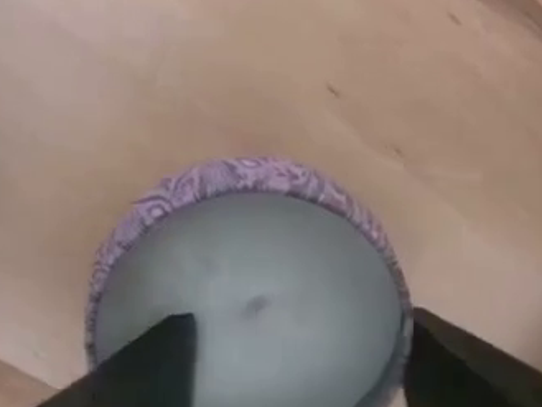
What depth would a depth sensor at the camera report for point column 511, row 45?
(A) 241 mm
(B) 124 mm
B
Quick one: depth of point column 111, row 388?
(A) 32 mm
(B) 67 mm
B
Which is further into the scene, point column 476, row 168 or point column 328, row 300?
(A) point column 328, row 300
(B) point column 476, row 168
B
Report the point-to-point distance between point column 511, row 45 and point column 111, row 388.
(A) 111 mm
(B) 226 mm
A
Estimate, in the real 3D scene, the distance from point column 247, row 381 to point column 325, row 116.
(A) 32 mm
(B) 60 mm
B
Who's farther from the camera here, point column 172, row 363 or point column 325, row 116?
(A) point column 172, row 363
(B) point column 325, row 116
B
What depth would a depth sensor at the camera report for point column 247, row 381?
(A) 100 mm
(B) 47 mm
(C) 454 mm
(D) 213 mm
A
